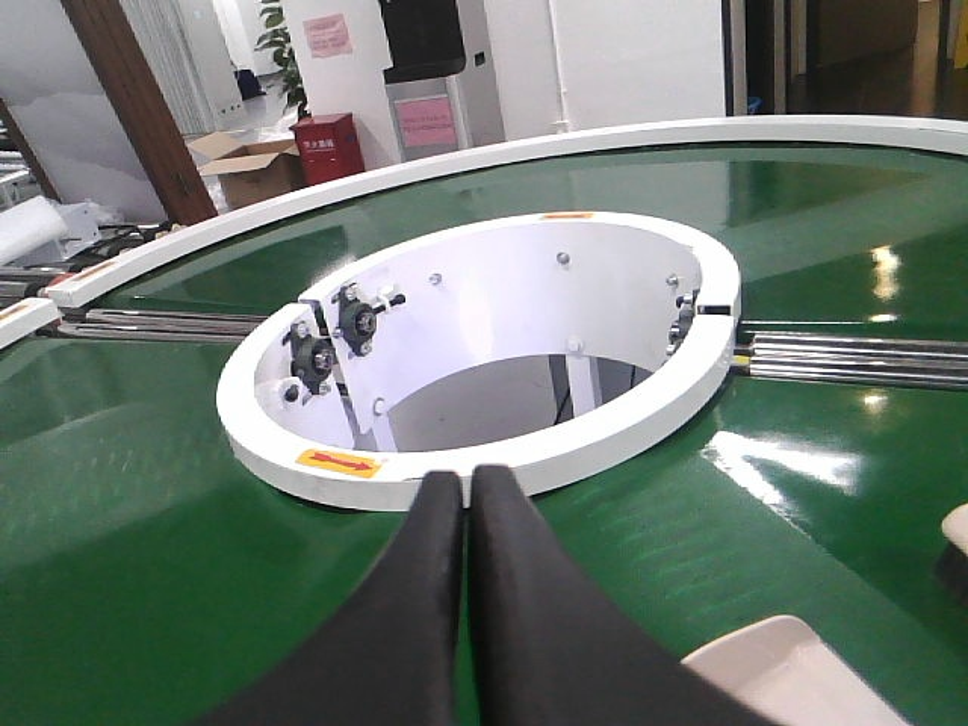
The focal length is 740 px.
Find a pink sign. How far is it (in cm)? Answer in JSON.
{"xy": [425, 120], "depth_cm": 344.5}
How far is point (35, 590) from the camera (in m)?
0.619
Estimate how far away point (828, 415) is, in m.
0.628
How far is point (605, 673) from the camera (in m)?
0.065
